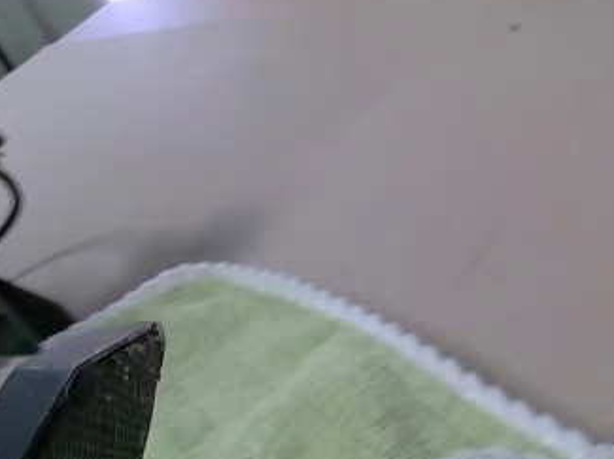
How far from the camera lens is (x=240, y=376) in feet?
0.88

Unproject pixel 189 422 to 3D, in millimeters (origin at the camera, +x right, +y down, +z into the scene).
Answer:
(-41, 68, 260)

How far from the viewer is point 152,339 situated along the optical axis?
0.332ft

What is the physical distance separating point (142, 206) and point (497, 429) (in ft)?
0.94

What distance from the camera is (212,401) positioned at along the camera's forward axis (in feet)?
0.86

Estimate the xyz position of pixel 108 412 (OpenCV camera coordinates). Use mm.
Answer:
(-22, 20, 82)

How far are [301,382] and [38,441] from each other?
190 mm

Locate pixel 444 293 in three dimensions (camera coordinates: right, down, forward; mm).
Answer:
(52, 25, 281)

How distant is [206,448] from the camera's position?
0.803 feet

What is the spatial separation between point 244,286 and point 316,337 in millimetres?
57

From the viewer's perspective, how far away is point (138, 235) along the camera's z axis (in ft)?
1.37

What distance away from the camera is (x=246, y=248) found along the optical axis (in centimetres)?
36.4

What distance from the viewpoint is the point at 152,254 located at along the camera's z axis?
0.40m

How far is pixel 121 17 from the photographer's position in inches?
31.49

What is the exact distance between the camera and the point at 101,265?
0.41 m

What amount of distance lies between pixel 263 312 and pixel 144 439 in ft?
0.65

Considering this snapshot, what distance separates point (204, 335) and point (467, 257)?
0.11 meters

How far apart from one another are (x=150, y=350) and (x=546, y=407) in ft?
0.53
